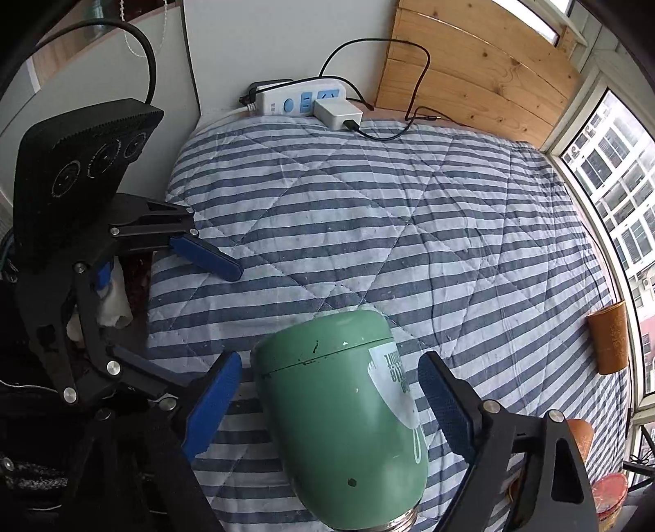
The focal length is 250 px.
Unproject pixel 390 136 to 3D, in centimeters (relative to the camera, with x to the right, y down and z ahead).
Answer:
(8.2, -19.5, 28.6)

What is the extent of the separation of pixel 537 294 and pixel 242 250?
305mm

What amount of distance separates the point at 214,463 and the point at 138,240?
0.16 metres

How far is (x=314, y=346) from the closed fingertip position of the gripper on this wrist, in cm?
3.2

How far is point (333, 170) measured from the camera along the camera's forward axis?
0.778ft

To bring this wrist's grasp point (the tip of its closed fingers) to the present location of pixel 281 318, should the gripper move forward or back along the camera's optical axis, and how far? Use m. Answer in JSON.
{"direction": "forward", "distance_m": 0.048}

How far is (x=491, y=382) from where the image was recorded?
170 millimetres

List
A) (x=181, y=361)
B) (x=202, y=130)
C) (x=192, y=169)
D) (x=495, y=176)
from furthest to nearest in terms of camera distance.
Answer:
(x=495, y=176)
(x=202, y=130)
(x=192, y=169)
(x=181, y=361)

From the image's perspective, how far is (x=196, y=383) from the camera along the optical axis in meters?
0.09

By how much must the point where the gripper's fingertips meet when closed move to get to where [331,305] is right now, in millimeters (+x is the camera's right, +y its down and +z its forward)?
(1, -21, 55)

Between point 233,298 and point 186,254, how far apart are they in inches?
1.94

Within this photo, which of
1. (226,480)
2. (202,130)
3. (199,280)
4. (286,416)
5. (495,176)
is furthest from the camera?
(495,176)

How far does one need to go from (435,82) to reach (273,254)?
1.268 feet

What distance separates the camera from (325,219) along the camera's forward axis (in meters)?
0.21

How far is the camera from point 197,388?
3.21 inches

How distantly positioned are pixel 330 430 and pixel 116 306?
0.544ft

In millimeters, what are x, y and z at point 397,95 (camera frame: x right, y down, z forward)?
(111, -302, 312)

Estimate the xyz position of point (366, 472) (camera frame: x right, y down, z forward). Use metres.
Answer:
(0.015, 0.076, 0.081)

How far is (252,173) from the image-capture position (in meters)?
0.23

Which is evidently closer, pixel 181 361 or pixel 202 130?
pixel 181 361

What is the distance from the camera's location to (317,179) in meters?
0.23

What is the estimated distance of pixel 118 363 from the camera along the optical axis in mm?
83

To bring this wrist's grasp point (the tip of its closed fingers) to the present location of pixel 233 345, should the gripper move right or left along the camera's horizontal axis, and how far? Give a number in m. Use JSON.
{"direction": "left", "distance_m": 0.068}

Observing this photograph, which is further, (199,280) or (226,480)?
(199,280)

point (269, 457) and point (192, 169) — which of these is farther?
point (192, 169)

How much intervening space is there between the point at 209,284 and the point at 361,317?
130 millimetres

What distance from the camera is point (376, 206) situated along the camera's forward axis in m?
0.23
